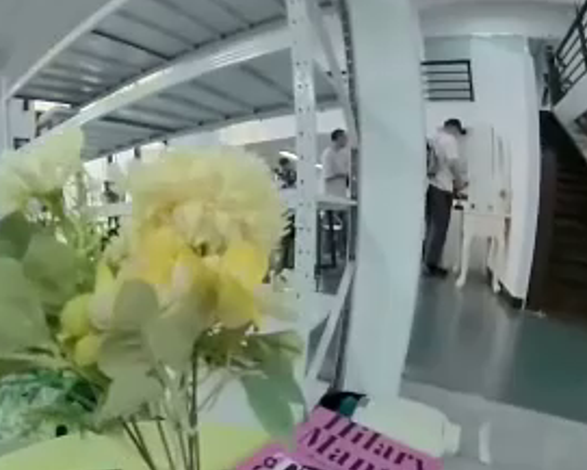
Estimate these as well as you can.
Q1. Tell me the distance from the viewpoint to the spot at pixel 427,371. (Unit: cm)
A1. The spot at pixel 427,371 sits 161.5 centimeters from the camera.

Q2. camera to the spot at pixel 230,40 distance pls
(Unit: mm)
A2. The range from the camera to the spot at pixel 230,40 is 1627 millimeters.

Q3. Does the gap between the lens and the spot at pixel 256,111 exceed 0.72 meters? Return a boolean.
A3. True

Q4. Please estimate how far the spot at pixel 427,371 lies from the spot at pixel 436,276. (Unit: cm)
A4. Measured point to point, the spot at pixel 427,371 and the spot at pixel 436,276 are 252.7 centimeters apart.

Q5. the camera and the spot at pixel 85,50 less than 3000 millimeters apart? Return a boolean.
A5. True

